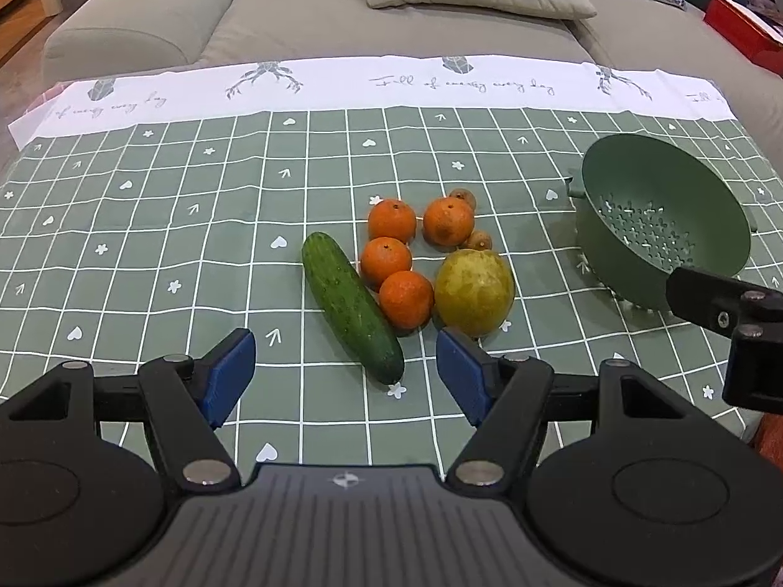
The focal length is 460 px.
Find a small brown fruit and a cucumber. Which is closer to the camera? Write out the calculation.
Small brown fruit: at (479, 236), depth ≈ 40.7 cm
Cucumber: at (354, 318), depth ≈ 34.1 cm
Comparison: 34.1 < 40.7
Closer to the camera: cucumber
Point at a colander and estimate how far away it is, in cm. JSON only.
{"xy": [655, 211], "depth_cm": 44.3}
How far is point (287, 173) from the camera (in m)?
0.504
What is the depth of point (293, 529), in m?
0.050
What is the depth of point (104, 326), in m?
0.373
